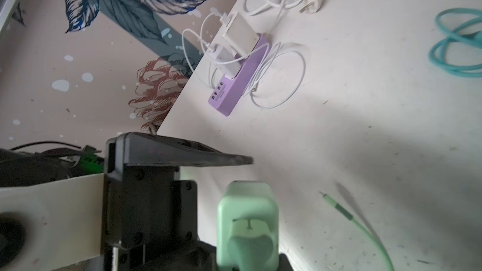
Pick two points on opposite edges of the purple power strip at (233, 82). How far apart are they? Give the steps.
Physical size ~ 14.9 cm
Edge pixels: (217, 110), (261, 39)
Apparent size = sqrt((261 - 217)**2 + (110 - 39)**2) = 84 px
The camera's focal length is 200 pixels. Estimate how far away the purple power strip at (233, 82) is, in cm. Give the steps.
Depth = focal length * physical size / apparent size = 200 * 14.9 / 84 = 35.5 cm
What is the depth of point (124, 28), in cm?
52.1
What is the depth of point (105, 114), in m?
0.59
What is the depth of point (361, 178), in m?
0.22
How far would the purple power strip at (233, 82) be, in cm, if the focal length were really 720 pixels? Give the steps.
Depth = focal length * physical size / apparent size = 720 * 14.9 / 84 = 127.7 cm
